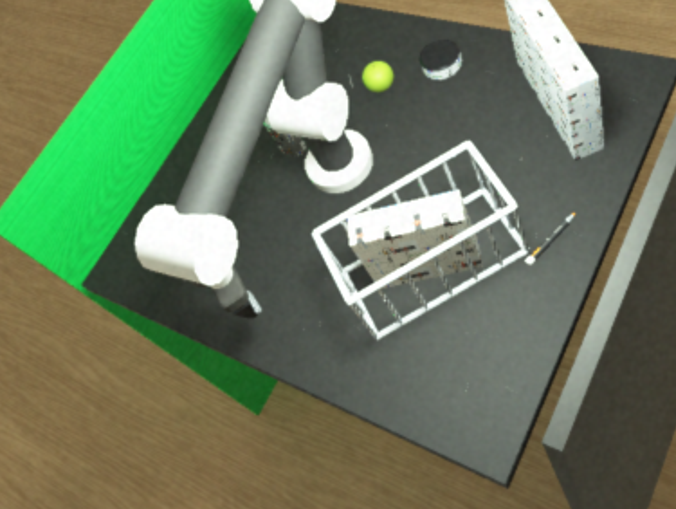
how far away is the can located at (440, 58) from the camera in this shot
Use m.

1.58

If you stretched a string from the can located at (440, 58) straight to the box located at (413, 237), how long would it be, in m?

0.49

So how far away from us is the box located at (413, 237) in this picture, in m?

1.27

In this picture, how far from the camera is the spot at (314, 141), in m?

1.45

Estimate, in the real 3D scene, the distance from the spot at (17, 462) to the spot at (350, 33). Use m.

1.86

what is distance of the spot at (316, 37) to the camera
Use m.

1.33

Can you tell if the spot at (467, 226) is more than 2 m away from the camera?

no

